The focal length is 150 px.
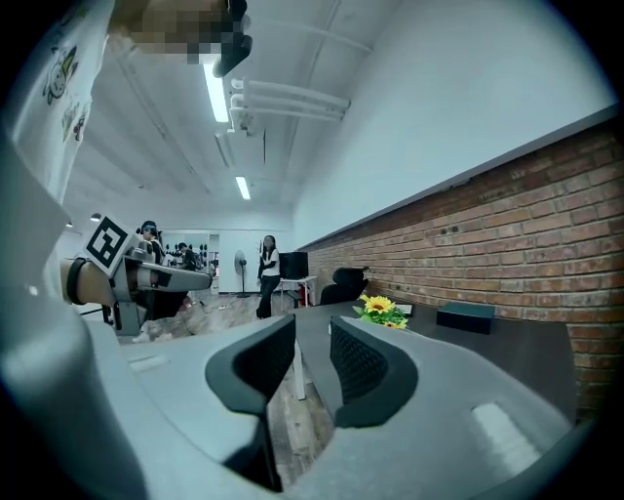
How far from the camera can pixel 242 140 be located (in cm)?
181.2

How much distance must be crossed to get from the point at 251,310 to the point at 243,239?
7.080 ft

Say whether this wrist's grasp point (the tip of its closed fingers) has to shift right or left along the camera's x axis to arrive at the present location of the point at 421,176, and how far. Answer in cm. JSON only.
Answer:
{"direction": "right", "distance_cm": 60.6}

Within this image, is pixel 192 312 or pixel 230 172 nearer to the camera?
pixel 192 312

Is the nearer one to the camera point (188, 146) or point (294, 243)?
point (188, 146)

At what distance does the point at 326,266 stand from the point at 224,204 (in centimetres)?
382.4

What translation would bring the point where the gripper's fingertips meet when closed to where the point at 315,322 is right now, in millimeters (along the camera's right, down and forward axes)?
(23, 341, 598)

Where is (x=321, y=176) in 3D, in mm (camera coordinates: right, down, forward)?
(138, -1058, 2126)

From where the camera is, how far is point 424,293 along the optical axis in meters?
0.77

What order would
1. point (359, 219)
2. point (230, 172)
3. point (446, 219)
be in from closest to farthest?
point (446, 219)
point (359, 219)
point (230, 172)

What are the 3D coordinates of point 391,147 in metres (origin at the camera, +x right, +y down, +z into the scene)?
(0.542, -0.669, 0.831)

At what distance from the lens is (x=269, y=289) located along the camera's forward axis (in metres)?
2.27

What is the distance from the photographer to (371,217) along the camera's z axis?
3.852ft

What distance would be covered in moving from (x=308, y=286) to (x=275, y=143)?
270.6 cm

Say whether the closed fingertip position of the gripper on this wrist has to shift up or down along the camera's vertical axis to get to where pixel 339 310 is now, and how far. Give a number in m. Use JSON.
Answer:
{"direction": "down", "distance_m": 0.351}

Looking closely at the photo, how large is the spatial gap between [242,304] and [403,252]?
3.68m

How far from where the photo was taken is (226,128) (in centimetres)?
152.0

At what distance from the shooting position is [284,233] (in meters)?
4.39

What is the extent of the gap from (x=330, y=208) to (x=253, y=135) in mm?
1510

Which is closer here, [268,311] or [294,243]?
[268,311]

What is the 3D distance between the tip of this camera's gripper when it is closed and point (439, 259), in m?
0.94

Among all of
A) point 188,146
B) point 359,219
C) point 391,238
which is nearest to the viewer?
point 391,238

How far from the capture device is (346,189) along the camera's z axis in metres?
1.45

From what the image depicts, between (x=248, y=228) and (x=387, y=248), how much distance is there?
4069 mm

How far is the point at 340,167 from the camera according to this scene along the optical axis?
153.8 cm

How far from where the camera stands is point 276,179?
3280 millimetres

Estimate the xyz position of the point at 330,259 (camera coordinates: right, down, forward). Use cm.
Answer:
(27.1, 20.6, 222.0)
